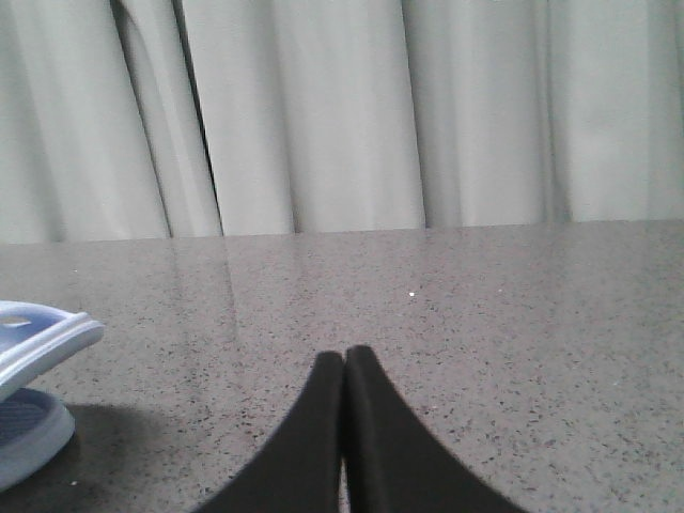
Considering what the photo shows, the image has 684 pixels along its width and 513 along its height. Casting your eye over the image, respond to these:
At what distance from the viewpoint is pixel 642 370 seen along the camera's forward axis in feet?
1.021

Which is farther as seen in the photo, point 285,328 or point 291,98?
point 291,98

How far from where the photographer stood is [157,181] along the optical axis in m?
0.700

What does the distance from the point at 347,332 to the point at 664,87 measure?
44.1cm

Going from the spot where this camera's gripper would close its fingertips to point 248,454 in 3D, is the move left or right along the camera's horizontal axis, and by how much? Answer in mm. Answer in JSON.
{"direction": "left", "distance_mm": 51}

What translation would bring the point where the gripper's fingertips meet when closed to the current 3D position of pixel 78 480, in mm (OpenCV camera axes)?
(-133, 85, 144)

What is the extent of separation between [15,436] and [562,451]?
274 millimetres

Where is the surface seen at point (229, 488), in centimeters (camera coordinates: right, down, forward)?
(-1.5, 3.1, 6.7)

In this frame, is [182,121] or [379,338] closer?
[379,338]

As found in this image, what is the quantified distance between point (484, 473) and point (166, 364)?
8.99 inches

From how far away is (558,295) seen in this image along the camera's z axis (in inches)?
16.62

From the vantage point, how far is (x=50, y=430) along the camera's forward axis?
0.276m

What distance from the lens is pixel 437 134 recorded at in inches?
24.62

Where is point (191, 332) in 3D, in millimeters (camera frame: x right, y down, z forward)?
(-122, 69, 414)

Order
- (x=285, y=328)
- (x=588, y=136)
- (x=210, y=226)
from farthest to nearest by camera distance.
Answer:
(x=210, y=226)
(x=588, y=136)
(x=285, y=328)

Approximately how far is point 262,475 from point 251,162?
2.006ft

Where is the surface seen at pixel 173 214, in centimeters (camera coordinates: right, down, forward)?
(-23.2, -4.2, 70.5)

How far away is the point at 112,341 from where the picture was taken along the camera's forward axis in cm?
41.1

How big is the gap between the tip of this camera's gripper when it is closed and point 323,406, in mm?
30

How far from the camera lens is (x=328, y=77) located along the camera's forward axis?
2.085 feet

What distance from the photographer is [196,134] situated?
66.1cm

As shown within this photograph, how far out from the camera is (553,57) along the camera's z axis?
585mm

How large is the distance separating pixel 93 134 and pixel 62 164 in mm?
83

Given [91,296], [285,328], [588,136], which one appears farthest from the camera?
[588,136]

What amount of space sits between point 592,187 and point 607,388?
1.201 feet

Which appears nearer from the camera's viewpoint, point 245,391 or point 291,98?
point 245,391

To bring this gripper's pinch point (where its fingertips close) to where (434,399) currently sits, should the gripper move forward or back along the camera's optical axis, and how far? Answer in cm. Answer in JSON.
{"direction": "forward", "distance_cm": 18.4}
